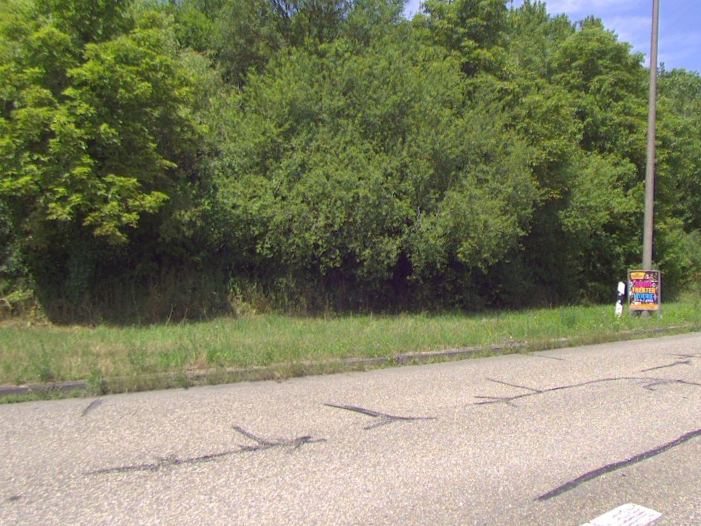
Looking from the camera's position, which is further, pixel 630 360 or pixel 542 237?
pixel 542 237

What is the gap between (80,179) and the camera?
1127 cm

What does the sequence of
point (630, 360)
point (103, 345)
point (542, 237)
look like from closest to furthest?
point (103, 345)
point (630, 360)
point (542, 237)

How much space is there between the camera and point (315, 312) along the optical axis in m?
15.8

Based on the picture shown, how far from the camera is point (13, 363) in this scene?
289 inches

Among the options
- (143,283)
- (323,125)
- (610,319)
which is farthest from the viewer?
(323,125)

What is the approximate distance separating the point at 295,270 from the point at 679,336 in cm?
867

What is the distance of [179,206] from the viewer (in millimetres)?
13046

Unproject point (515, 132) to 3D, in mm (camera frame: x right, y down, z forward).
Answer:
(4139, -3152, 16250)

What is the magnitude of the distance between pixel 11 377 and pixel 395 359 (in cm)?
481

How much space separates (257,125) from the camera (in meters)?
14.6

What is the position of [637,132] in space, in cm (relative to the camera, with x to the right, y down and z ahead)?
(987, -433, 2227)

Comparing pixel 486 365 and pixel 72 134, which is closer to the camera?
pixel 486 365

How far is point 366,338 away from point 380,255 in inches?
197

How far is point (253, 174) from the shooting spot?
14476 mm

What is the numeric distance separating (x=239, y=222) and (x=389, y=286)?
15.7ft

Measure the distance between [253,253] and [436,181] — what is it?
4779 millimetres

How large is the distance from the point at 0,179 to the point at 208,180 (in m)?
4.52

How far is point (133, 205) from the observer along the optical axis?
37.8ft

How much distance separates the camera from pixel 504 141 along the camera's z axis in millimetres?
15336

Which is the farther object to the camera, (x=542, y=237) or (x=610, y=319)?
(x=542, y=237)

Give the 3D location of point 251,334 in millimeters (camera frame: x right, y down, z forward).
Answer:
(-1560, 1092, 10108)

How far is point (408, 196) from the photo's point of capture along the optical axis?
14.1 metres
